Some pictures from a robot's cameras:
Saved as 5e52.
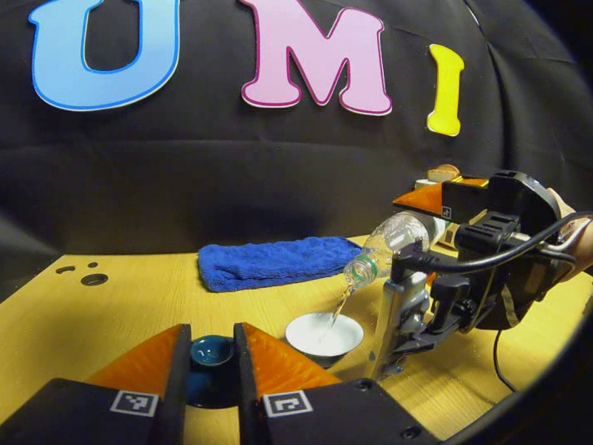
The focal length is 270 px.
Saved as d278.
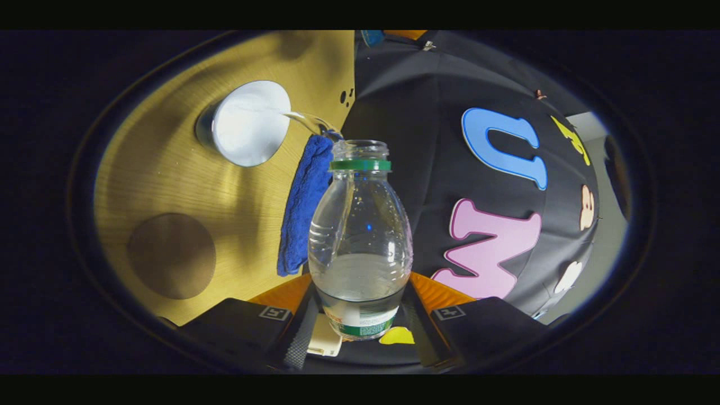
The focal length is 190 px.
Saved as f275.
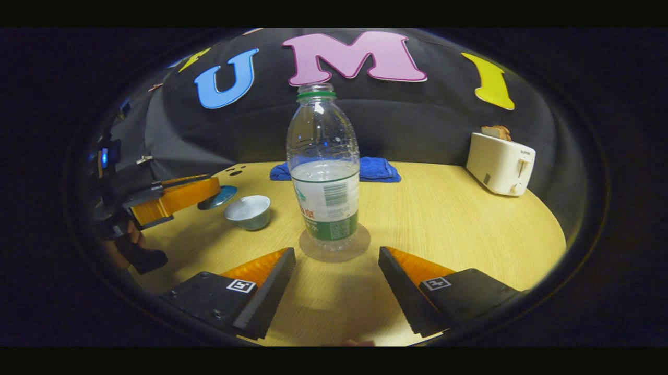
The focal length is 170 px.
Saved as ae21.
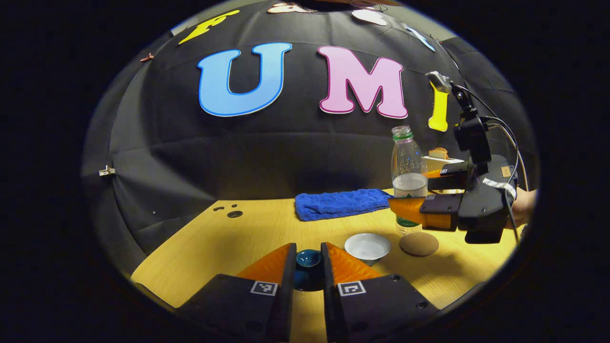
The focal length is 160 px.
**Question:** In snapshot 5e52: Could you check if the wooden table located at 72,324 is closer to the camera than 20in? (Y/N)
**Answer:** Y.

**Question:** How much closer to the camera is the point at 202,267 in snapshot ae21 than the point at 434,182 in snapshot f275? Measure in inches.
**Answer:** 7.9in.

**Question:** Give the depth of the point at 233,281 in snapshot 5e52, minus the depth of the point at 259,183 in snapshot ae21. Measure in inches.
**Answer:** -3.5in.

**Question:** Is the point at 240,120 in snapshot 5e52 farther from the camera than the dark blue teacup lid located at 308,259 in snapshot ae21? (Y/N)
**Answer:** Y.

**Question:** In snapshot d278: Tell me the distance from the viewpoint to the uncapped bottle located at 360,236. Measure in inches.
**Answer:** 3.6in.

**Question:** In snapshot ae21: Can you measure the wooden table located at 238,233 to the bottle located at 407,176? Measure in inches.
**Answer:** 15.1in.

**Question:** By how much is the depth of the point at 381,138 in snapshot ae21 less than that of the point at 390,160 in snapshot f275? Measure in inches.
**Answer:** 3.0in.

